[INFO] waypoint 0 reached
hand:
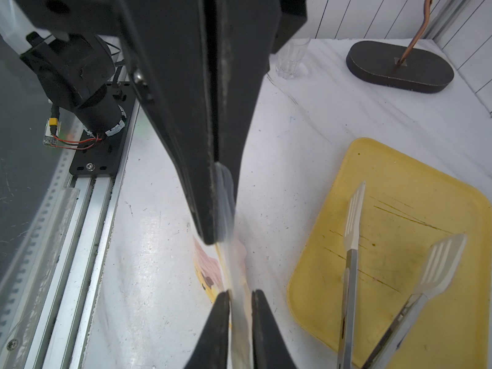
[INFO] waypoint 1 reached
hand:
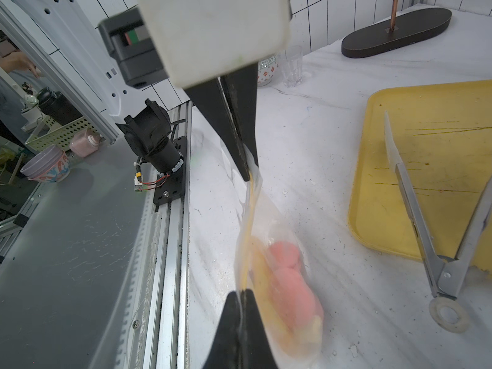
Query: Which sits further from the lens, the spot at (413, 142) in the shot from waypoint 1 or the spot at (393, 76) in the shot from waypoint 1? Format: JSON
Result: {"result": "spot at (393, 76) in the shot from waypoint 1"}
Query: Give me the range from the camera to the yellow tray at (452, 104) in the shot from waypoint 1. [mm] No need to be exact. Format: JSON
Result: {"result_mm": 337}
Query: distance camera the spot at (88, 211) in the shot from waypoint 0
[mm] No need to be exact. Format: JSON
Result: {"result_mm": 296}
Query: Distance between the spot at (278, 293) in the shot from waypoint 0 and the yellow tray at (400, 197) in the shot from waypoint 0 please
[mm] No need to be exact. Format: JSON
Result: {"result_mm": 240}
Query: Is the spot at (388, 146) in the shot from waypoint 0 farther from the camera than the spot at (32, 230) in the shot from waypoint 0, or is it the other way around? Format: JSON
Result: {"result": "spot at (388, 146) in the shot from waypoint 0"}
